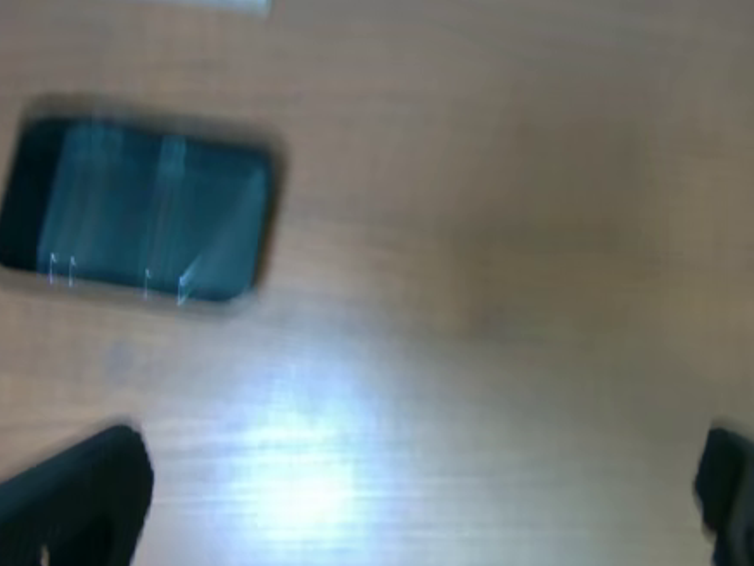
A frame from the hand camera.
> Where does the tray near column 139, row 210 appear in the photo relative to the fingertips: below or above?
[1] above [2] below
[1]
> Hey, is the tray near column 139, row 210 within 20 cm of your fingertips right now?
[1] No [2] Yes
[1]
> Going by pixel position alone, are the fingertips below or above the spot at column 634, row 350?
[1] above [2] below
[2]
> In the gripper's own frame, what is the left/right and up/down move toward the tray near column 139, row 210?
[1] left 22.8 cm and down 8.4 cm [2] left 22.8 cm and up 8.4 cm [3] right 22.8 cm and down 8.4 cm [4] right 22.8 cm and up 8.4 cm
[1]
